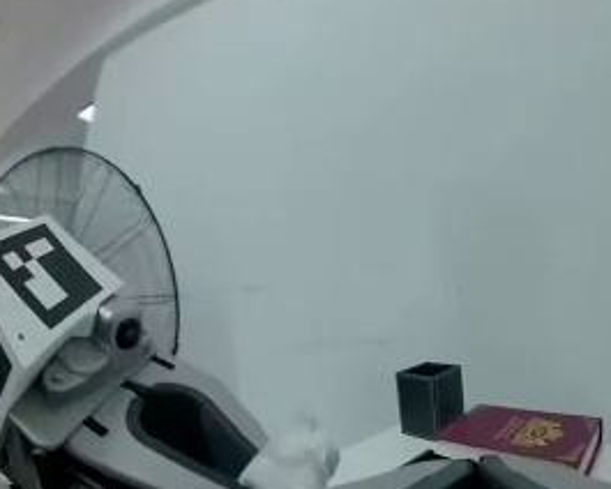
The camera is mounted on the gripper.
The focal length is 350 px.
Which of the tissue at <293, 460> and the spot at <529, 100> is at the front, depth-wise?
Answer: tissue at <293, 460>
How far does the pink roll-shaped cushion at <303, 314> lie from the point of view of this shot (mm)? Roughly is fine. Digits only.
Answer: Not in view
